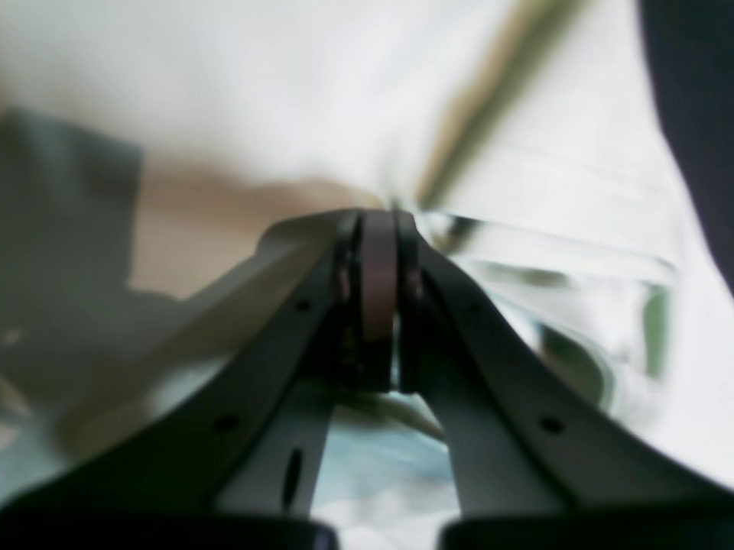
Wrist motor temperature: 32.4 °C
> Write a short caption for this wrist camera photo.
A blurry close-up of pale, crumpled material behind the dark fingers of a gripper.
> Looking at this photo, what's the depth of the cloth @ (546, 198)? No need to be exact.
13 centimeters.
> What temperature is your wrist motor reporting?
32.4 °C
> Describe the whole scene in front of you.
Dark gripper fingers reach up from the bottom of the view towards pale, crumpled material that looks like fabric. Shadows fall across the left side, and a dark area shows at the upper right. Most of the picture is out of focus.
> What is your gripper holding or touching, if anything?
It seems to be at or against the pale, crumpled material, though the blur makes it hard to tell whether it has a grip on it.
